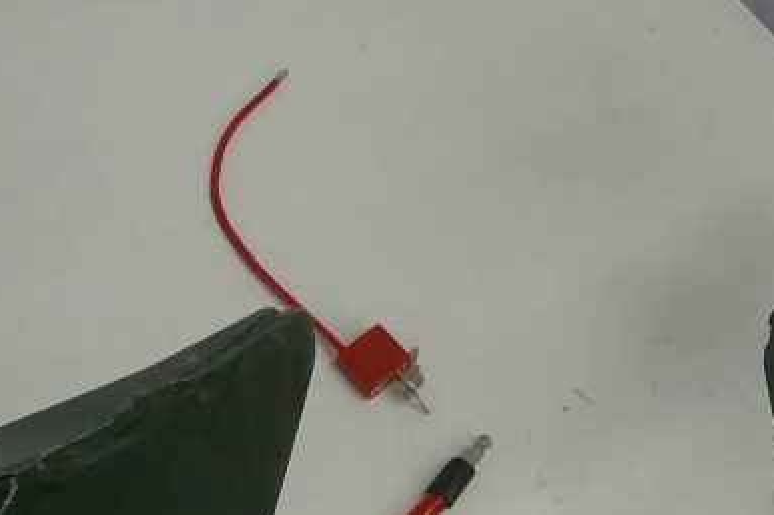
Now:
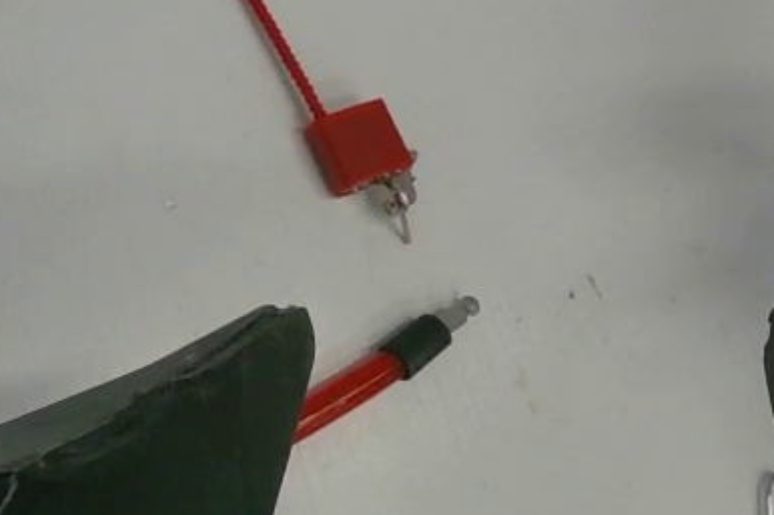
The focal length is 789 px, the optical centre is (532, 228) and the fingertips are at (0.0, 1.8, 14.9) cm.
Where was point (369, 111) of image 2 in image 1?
[373, 334]
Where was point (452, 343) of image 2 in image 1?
[477, 472]
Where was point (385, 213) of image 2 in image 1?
[405, 398]
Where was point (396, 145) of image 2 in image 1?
[397, 349]
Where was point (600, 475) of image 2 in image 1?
out of view
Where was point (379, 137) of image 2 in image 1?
[384, 348]
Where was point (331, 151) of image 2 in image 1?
[355, 369]
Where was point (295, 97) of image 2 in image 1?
[322, 342]
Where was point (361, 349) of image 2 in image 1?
[413, 498]
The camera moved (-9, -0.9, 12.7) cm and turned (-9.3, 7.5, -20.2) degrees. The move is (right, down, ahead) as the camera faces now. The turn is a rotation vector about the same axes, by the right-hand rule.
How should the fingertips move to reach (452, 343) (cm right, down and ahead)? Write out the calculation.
Match in image 1: (477, 472)
Lens distortion: small
Without the rotation = (477, 472) rotated by (9.3, -7.5, 20.2) degrees = (319, 293)
Disparity in x = 319 - 452 = -133 px
Pixels from centre = 319 - 532 = -213 px
Depth = (focal length * move right - pixels from centre * move ahead) / disparity = (789 * (-9) - (-213) * 12.7) / (-133) = (-7101 - (-2705.1)) / (-133) = -4395.9 / (-133) = 33.1 cm
Right of the camera = (x - centre x) * depth / focal length = (452 - 532) * 33.1 / 789 = -3.4 cm
Down from the camera = (y - centre y) * depth / focal length = (343 - 228) * 33.1 / 789 = 4.8 cm
Offset = (right, down, depth) - fingertips = (-3.4, 4.8, 33.1) - (0.0, 1.8, 14.9) = (-3.4, 3.0, 18.2) cm
Between the fingers? no
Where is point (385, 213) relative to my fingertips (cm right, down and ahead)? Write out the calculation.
Match in image 1: (405, 398)
Lens distortion: small
Without the rotation = (405, 398) rotated by (9.3, -7.5, 20.2) degrees = (271, 200)
Disparity in x = 271 - 385 = -114 px
Pixels from centre = 271 - 532 = -261 px
Depth = (focal length * move right - pixels from centre * move ahead) / disparity = (789 * (-9) - (-261) * 12.7) / (-114) = (-7101 - (-3314.7)) / (-114) = -3786.3 / (-114) = 33.2 cm
Right of the camera = (x - centre x) * depth / focal length = (385 - 532) * 33.2 / 789 = -6.2 cm
Down from the camera = (y - centre y) * depth / focal length = (213 - 228) * 33.2 / 789 = -0.6 cm
Offset = (right, down, depth) - fingertips = (-6.2, -0.6, 33.2) - (0.0, 1.8, 14.9) = (-6.2, -2.4, 18.3) cm
Between the fingers? no
